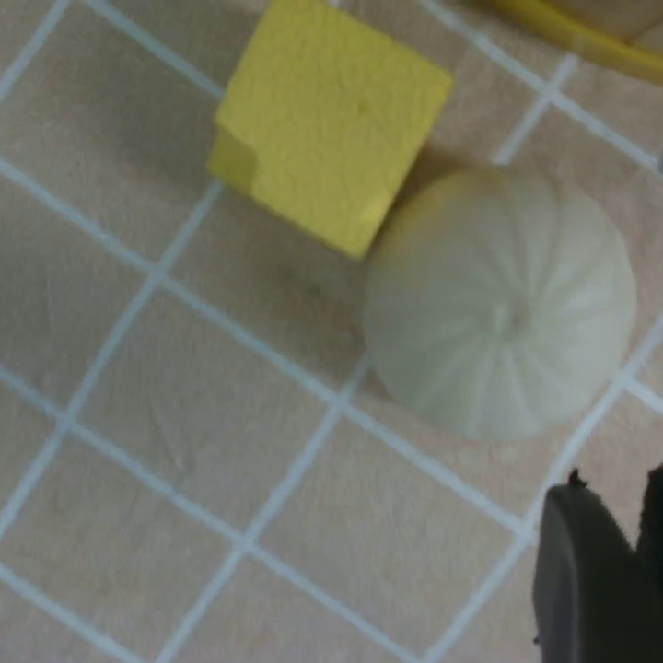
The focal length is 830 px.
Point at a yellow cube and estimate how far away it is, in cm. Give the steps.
Location: (336, 98)
Edge pixels: (235, 73), (410, 166)
Span in the image = √((410 − 235)² + (166 − 73)²) = 198 px
Real span ≈ 3.8 cm
Distance from the camera = focal length × real span ÷ span in the image = 830 × 3.8 ÷ 198 = 15.9 cm
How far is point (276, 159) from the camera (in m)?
0.163
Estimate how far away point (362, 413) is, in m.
0.200
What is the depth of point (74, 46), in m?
0.204
